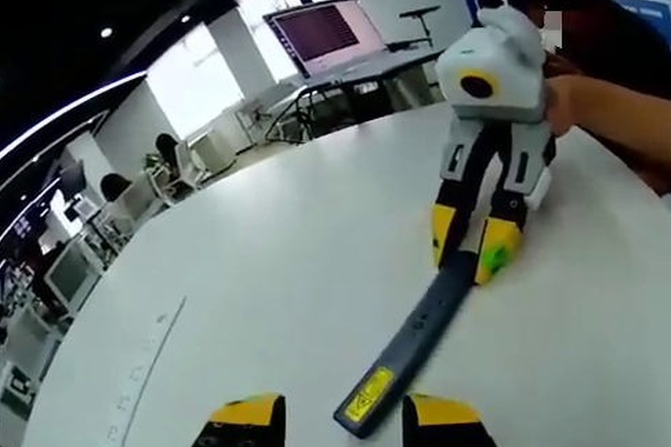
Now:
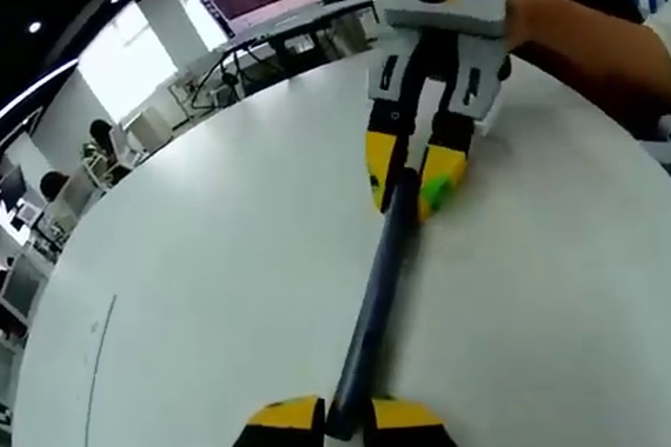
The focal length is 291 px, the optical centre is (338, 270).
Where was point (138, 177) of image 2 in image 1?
[202, 201]
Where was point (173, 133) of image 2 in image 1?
[236, 157]
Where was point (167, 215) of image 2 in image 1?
[237, 238]
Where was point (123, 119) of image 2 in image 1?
[188, 136]
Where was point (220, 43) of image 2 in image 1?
[287, 75]
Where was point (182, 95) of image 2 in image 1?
[248, 122]
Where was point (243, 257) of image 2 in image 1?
[310, 285]
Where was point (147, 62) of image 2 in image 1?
[214, 85]
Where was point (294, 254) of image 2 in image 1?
[356, 288]
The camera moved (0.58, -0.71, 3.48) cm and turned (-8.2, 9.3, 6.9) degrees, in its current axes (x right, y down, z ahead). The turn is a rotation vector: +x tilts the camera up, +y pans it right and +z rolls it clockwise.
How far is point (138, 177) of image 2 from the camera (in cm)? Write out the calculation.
Match in image 1: (202, 201)
Lens distortion: too large to triangulate
Estimated depth: about 50.9 cm
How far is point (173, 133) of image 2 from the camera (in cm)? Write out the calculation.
Match in image 1: (236, 157)
Lens distortion: too large to triangulate
Estimated depth: about 349.9 cm
